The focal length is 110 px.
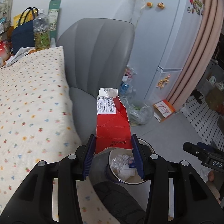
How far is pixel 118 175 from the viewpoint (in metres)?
0.593

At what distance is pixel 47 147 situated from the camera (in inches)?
5.32

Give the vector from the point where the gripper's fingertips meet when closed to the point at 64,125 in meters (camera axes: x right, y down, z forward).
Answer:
(-0.081, -0.009, 0.038)

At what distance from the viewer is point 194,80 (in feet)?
2.808

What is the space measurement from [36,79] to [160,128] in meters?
1.190

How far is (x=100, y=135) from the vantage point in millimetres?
134

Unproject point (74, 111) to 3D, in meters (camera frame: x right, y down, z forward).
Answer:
(-0.201, -0.002, 0.549)

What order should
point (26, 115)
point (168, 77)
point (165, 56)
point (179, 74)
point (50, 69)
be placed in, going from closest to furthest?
point (26, 115)
point (50, 69)
point (165, 56)
point (168, 77)
point (179, 74)

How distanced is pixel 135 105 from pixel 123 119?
87.4 centimetres

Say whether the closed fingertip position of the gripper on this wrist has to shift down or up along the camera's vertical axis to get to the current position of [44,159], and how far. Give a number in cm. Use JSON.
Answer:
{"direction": "down", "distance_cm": 3.7}

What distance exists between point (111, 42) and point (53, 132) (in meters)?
0.453

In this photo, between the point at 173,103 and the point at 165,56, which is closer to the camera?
the point at 165,56

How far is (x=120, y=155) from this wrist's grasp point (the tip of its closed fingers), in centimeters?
61.3

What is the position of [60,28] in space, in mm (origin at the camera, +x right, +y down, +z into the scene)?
(-435, -694, 600)

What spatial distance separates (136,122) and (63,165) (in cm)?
96.5

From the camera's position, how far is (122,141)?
131mm

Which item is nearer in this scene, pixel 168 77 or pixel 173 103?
pixel 168 77

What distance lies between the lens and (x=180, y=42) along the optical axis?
58.3 centimetres

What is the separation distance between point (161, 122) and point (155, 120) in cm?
7.7

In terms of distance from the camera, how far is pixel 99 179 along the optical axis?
2.360ft

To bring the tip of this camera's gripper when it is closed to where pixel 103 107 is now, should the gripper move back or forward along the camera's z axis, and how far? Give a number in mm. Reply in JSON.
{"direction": "forward", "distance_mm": 28}

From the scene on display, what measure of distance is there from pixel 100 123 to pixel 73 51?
57.2cm

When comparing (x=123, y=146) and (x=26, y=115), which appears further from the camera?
(x=26, y=115)

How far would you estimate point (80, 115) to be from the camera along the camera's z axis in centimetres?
54.1

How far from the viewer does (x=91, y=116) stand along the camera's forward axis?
0.546 meters

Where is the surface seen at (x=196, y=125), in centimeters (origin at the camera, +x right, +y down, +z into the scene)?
(128.8, 21.9, 121.7)

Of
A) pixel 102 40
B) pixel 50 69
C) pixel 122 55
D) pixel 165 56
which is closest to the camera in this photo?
pixel 50 69
